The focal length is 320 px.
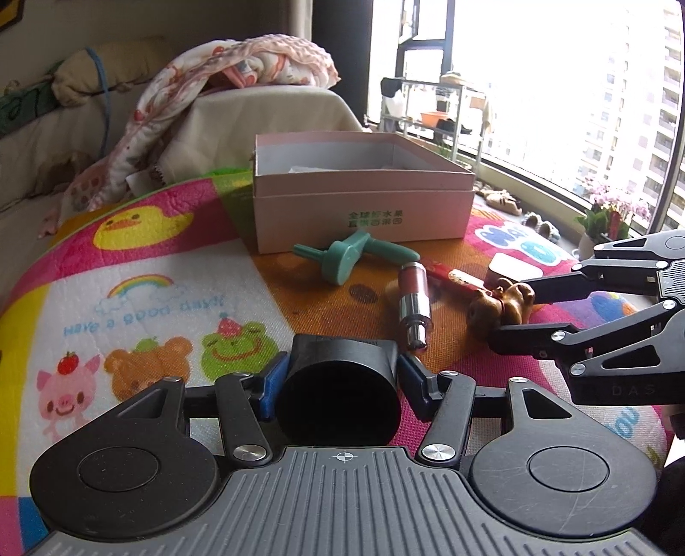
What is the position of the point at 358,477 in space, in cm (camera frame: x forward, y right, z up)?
(5.4, 0.3, -3.8)

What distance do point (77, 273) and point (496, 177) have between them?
2.406m

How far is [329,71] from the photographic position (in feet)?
1.977

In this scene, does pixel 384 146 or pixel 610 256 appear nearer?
pixel 610 256

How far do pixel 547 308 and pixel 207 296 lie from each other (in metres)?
0.255

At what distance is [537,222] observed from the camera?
1.630m

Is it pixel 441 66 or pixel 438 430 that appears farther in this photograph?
pixel 441 66

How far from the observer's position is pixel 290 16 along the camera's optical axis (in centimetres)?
60.7

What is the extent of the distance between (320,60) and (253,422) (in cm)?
63.5

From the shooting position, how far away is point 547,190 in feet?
5.689

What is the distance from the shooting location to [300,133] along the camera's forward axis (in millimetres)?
375

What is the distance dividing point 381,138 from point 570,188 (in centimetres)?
204.9

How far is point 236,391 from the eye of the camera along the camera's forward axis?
8.6cm

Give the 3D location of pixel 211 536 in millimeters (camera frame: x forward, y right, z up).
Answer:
(36, -21, -41)

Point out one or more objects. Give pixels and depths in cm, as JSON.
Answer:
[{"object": "black cup", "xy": [340, 397], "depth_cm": 10.5}]

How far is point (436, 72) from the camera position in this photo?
2287mm

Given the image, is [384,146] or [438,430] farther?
[384,146]

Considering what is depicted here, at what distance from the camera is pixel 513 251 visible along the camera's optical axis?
285mm
